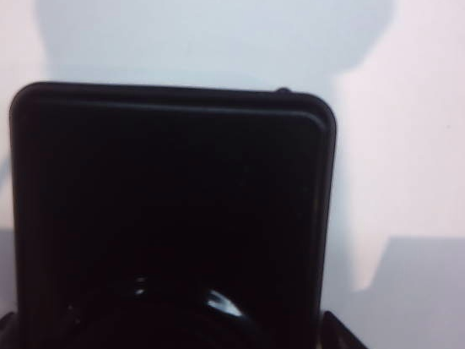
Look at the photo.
(1) Before approaching the power bank, how far must I move horizontally and vertically to be lined up (m)?
Solution: right by 0.002, then up by 0.030
(2) Estimate how far from the lens the power bank is. (Unit: m) Digits only.
Solution: 0.081
